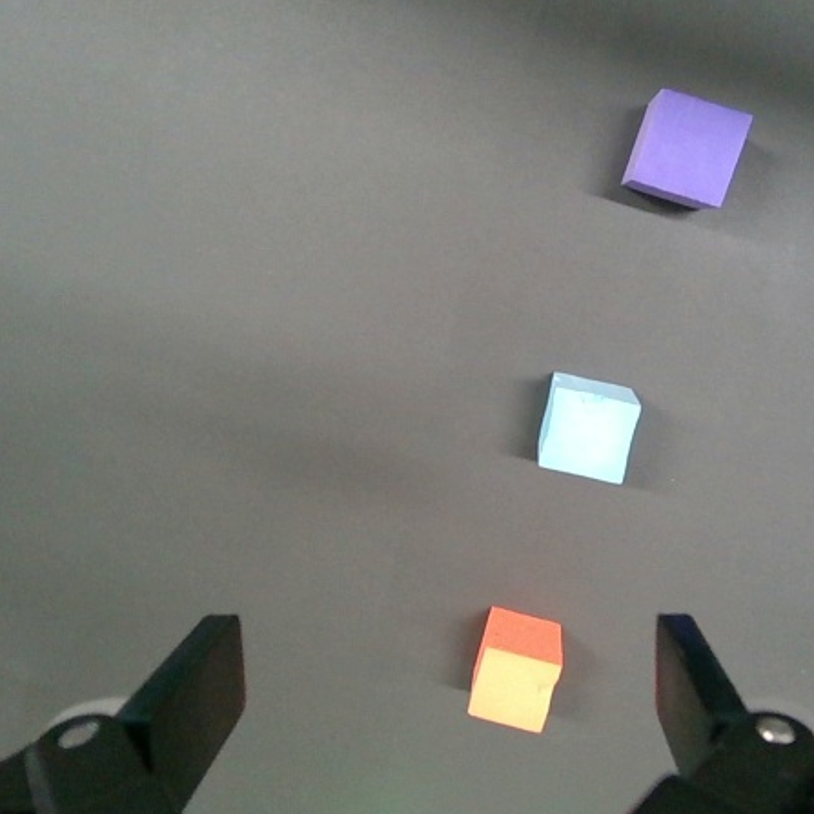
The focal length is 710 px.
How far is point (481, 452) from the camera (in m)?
0.572
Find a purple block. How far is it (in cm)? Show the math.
Position in the image: (689, 141)
Endpoints: (671, 199), (703, 101)
Size in the image = √((703 − 671)² + (199 − 101)²) = 103 px
Actual size ≈ 6.5 cm
Depth = focal length × actual size ÷ size in the image = 710 × 6.5 ÷ 103 = 44.8 cm
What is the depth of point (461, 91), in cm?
51.5
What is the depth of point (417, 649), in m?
0.612
